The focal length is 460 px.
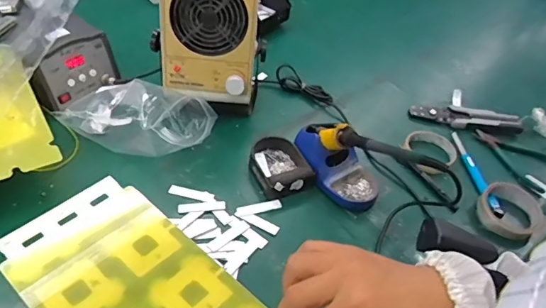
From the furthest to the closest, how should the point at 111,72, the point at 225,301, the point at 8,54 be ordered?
1. the point at 111,72
2. the point at 8,54
3. the point at 225,301

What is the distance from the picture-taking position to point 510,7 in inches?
47.01

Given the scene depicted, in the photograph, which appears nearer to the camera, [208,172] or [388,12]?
[208,172]

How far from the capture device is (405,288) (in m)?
0.345

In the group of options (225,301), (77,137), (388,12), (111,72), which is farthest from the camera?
(388,12)

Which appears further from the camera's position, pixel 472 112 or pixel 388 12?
pixel 388 12

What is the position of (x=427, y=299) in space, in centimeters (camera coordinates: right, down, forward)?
(11.6, 11.0, 34.4)

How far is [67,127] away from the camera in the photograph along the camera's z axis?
0.679m

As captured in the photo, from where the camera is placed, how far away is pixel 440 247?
0.405 meters

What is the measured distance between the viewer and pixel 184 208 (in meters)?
0.625

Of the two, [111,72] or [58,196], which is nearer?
[58,196]

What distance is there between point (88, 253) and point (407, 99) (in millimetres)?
639

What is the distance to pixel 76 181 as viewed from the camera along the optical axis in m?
0.639

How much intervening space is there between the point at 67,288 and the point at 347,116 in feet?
1.793

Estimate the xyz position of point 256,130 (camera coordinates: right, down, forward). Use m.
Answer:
(-0.027, -0.038, 0.749)

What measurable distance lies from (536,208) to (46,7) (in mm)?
806

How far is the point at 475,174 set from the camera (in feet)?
2.382

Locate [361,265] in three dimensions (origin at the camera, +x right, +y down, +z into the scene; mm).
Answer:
(68, 86, 352)

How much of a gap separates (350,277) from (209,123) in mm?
416

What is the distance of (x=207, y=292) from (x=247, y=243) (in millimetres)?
202

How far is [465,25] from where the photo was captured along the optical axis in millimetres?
1111

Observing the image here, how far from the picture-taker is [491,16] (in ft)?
3.781

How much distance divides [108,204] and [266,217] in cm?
24.0
